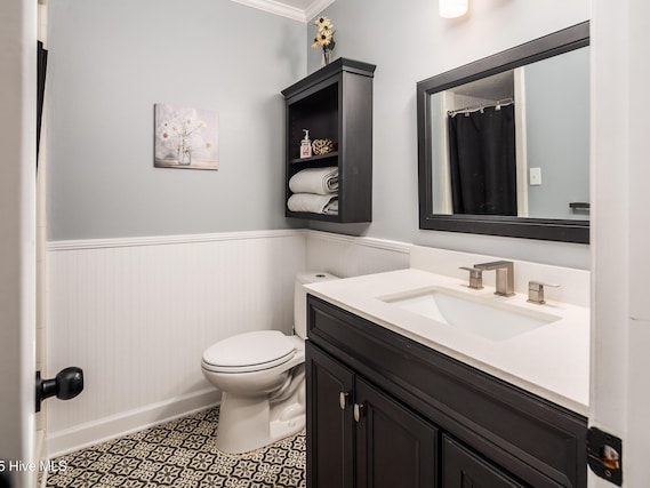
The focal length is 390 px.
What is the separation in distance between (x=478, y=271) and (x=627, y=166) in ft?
3.43

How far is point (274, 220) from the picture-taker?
251cm

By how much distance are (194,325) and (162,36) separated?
158cm

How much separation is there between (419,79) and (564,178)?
31.6 inches

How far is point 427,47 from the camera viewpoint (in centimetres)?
167

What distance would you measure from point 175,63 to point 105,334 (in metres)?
1.47

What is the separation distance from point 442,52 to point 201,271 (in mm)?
1664

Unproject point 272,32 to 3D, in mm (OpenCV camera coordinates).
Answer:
(-324, -1308, 2402)

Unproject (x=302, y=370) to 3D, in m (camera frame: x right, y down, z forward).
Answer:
(-0.12, 0.70, 2.13)

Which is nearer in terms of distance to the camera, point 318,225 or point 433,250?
point 433,250

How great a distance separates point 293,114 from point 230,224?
0.79m

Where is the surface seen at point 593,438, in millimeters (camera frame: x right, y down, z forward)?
(290, 210, 416)

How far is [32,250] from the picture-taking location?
0.42 meters

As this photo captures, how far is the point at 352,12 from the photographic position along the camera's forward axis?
6.91ft

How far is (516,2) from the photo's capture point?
132 centimetres

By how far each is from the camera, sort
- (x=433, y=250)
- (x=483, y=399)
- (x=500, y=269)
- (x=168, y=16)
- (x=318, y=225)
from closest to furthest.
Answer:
(x=483, y=399), (x=500, y=269), (x=433, y=250), (x=168, y=16), (x=318, y=225)

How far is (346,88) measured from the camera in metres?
1.90

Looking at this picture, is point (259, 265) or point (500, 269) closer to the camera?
point (500, 269)

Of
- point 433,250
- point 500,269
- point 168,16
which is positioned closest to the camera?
point 500,269

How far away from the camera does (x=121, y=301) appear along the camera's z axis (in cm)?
203

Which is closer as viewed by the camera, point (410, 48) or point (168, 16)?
point (410, 48)

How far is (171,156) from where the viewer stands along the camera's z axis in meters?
2.11

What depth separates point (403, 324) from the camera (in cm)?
101
